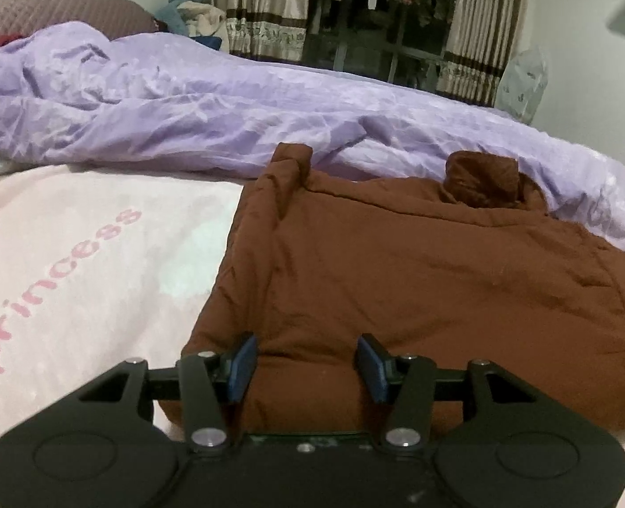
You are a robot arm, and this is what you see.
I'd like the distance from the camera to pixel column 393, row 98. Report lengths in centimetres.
Depth: 58.8 centimeters.

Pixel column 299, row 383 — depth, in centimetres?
Looks like 12.9 centimeters.

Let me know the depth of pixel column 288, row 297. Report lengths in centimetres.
Looks like 16.3 centimeters.

